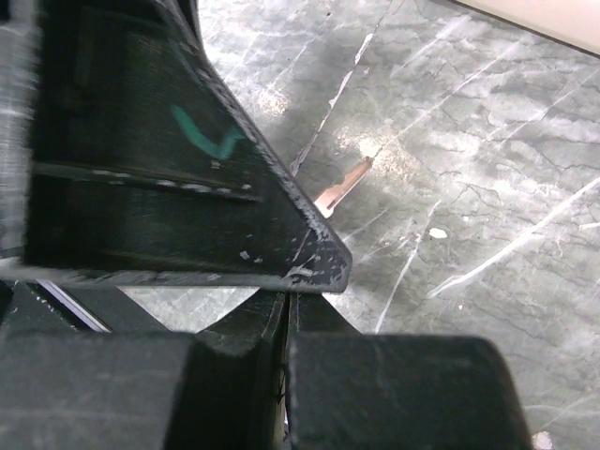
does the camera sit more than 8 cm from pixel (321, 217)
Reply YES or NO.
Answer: YES
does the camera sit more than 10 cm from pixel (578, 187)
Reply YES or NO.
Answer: YES
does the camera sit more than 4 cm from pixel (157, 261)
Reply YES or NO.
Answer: YES
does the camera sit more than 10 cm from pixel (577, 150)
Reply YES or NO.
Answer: YES
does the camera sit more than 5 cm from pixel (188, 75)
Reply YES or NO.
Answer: YES
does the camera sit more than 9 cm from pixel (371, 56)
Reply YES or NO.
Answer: YES
